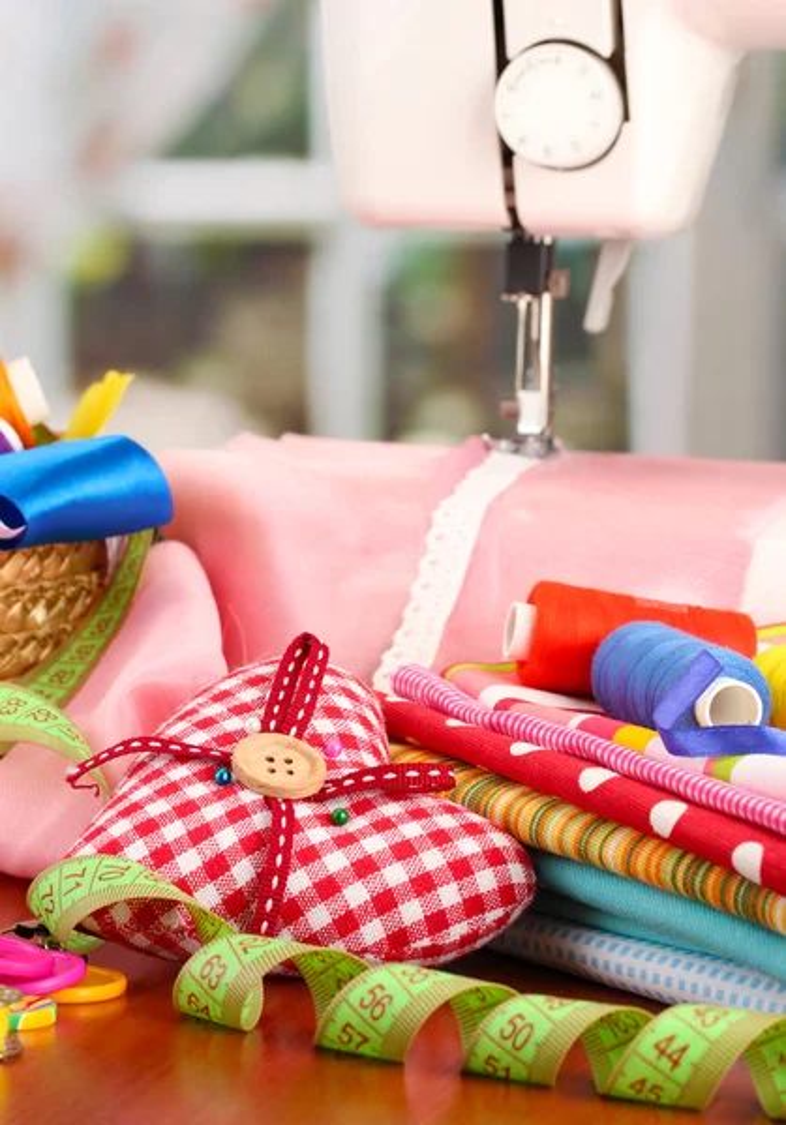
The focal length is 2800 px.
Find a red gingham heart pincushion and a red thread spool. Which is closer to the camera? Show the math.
Red gingham heart pincushion: pixel (302, 844), depth ~ 72.9 cm
Red thread spool: pixel (589, 623), depth ~ 82.7 cm
Depths: 72.9 < 82.7
Answer: red gingham heart pincushion
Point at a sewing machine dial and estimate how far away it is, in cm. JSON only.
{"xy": [559, 105], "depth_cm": 89.3}
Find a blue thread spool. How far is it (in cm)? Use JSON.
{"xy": [661, 670], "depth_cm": 76.7}
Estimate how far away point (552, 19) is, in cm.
89.5
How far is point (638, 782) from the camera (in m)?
0.733
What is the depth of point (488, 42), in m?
0.904
